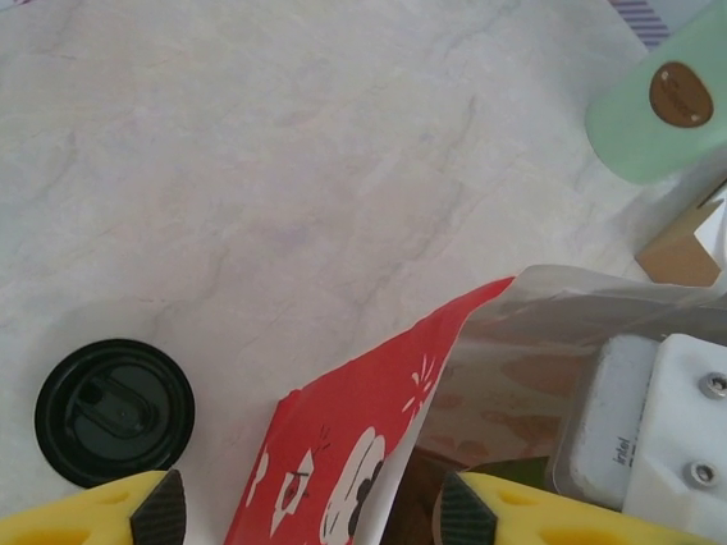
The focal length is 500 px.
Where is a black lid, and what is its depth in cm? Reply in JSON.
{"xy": [117, 403], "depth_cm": 31.3}
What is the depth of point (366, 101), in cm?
43.9
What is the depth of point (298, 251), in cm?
38.8
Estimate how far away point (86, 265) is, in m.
0.35
